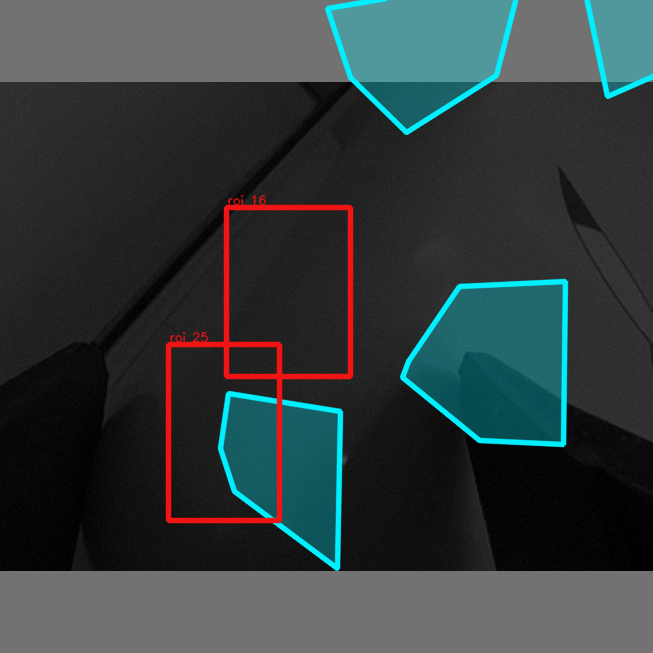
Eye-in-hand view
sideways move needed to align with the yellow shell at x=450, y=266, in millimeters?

37 right

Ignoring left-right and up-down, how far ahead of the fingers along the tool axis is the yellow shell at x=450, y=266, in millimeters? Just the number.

23

